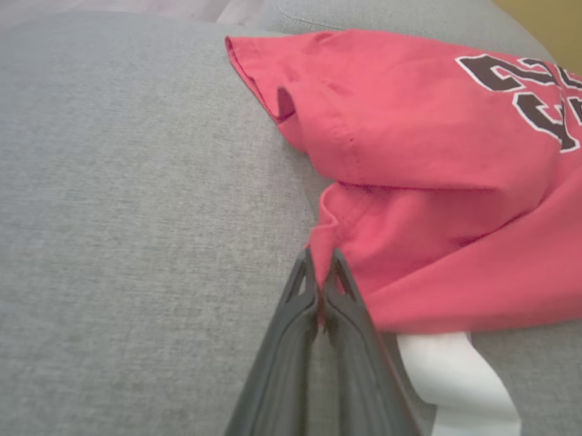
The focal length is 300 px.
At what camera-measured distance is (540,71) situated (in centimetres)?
19.7

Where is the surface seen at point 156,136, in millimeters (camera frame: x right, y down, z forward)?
(-68, -42, 160)

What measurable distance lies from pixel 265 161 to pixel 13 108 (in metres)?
0.14

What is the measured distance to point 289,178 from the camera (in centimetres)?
14.7

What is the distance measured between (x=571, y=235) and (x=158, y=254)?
17.9 centimetres

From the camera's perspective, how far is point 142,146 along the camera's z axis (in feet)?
0.51

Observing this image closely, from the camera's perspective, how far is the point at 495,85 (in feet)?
0.57

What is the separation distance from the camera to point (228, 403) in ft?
0.29

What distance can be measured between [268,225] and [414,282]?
63mm

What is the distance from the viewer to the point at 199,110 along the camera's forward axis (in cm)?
17.8

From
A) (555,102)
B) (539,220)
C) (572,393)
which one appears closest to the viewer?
(572,393)

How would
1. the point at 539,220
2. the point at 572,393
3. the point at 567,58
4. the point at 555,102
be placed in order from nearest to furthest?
the point at 572,393
the point at 539,220
the point at 555,102
the point at 567,58

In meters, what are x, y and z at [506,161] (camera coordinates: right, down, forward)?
(0.094, -0.025, 0.120)

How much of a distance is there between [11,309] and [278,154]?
12.1cm

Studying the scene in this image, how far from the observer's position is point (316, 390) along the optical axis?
91 millimetres

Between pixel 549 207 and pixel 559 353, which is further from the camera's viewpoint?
pixel 549 207

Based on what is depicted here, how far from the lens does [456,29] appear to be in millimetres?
461

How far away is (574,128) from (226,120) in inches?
8.48

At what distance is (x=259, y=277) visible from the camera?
114 millimetres

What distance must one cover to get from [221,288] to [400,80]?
15.2cm

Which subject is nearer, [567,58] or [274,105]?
[274,105]

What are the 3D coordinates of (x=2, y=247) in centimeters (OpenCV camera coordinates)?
(-10.9, 1.1, 11.7)
